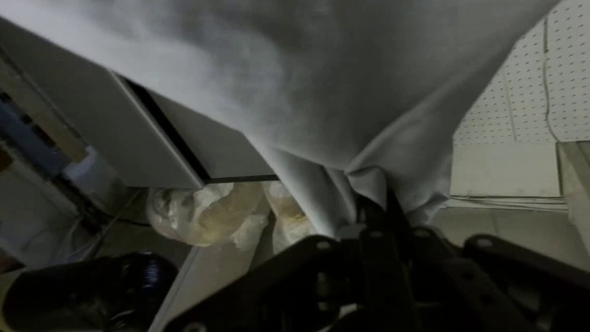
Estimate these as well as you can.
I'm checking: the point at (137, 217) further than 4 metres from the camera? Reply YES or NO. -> NO
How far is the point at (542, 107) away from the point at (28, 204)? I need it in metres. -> Roughly 3.246 metres.
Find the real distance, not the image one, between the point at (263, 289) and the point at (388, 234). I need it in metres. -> ~0.049 metres
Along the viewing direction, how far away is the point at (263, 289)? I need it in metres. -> Looks like 0.099 metres.
